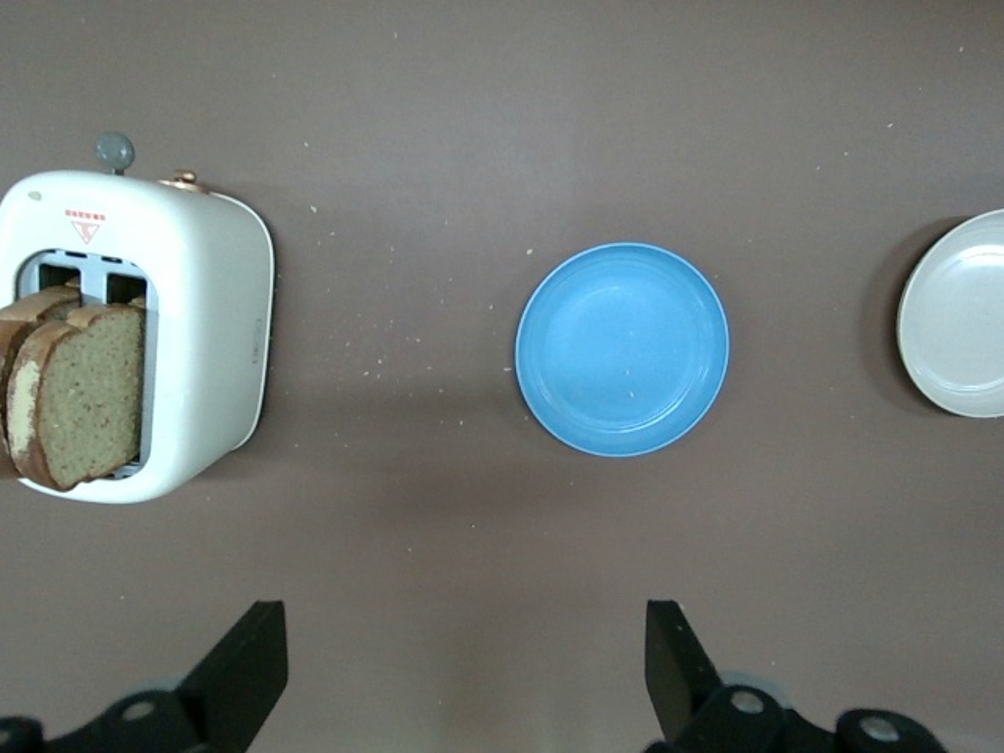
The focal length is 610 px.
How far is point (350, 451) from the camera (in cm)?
58.6
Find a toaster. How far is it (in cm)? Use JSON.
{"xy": [173, 242], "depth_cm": 38.9}
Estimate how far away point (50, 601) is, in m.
0.60
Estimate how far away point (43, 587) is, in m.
0.59
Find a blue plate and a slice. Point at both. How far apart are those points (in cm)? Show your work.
Blue plate: pixel (622, 338), depth ≈ 57.4 cm
Slice: pixel (74, 391), depth ≈ 35.4 cm
Gap across the image ≈ 36.6 cm
Depth gap = 57.4 − 35.4 = 22.0 cm
Total distance = √(gap across the image² + depth gap²) = √(36.6² + 22.0²) = 42.7 cm
